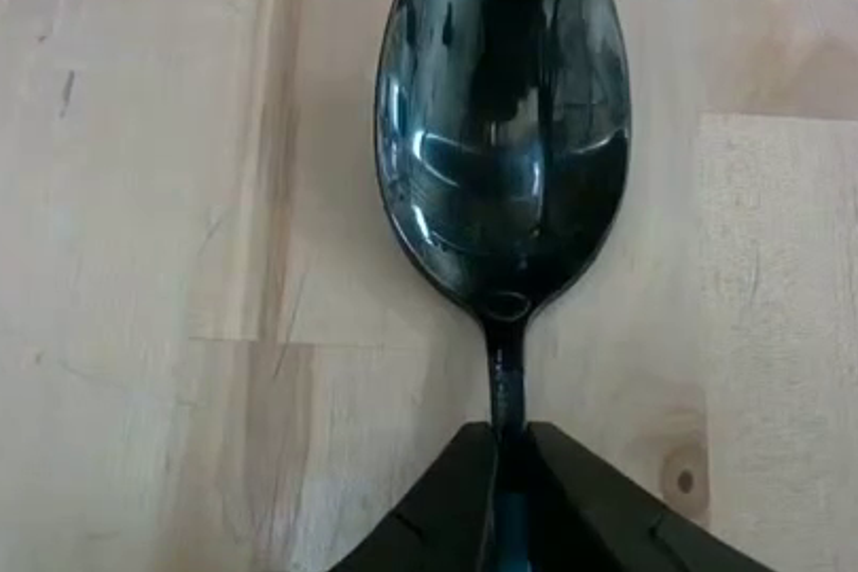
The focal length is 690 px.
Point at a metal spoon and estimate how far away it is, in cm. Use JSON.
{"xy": [505, 75], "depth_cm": 9.9}
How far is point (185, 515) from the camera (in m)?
0.101
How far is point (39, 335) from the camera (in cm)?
10.7
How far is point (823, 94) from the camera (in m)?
0.115
